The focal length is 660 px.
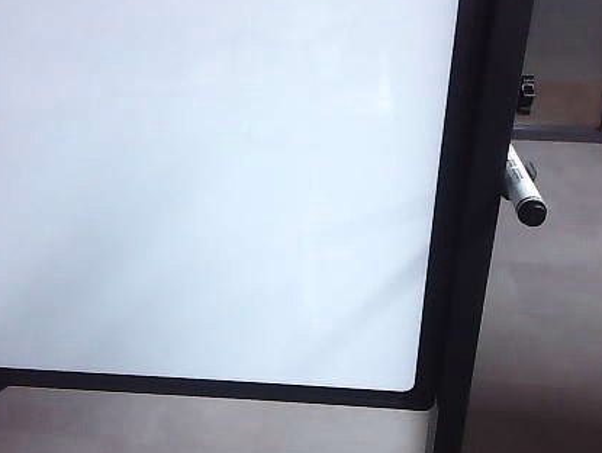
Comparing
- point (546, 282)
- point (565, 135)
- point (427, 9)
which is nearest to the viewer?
point (427, 9)

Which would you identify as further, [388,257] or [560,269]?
[560,269]

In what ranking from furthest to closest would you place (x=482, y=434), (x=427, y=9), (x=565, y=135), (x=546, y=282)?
(x=565, y=135) → (x=546, y=282) → (x=482, y=434) → (x=427, y=9)

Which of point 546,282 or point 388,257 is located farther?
point 546,282

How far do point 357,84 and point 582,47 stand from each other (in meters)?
2.743

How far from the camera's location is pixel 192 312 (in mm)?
465

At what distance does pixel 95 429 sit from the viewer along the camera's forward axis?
143.6 cm

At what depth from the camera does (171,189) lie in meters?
0.425

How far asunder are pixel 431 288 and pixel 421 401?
0.099 metres

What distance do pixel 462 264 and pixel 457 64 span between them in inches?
4.90

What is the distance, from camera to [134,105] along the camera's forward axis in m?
0.402

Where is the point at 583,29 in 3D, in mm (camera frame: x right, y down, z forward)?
(1172, -813, 2760)

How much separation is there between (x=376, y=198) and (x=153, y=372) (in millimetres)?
215

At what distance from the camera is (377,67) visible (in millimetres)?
382

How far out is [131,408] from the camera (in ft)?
4.908

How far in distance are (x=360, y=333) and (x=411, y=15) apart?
8.45 inches

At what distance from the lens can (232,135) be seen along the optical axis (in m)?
0.406

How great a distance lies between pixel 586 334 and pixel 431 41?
5.128ft

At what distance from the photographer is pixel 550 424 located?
144.2cm

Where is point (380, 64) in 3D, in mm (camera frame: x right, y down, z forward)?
(46, -92, 382)

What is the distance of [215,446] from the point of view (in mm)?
1388

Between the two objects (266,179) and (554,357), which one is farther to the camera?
(554,357)

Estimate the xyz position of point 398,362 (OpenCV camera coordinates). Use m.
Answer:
(0.071, 0.098, 0.473)
